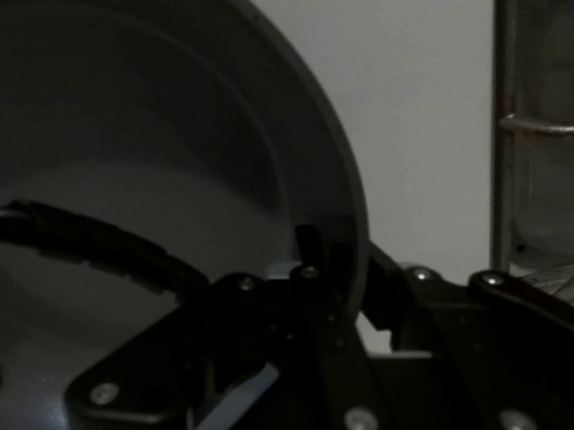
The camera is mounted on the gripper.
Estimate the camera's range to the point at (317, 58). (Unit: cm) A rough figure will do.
about 20 cm
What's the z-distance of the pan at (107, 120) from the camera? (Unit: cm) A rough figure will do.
about 17 cm
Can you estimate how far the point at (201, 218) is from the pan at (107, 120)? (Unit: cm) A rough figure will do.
about 6 cm
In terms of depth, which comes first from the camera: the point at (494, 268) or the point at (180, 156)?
the point at (180, 156)
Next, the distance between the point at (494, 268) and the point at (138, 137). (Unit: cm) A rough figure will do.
about 21 cm
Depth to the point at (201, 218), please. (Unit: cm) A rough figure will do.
about 19 cm
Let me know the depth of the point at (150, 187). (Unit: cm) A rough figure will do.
about 18 cm
